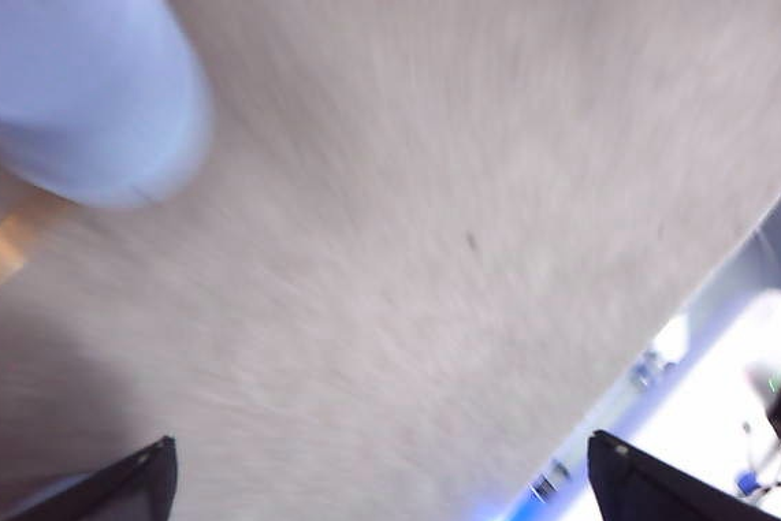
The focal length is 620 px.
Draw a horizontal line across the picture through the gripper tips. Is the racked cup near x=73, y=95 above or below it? above
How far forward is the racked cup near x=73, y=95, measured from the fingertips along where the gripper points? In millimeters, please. 39
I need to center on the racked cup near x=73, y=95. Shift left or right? left
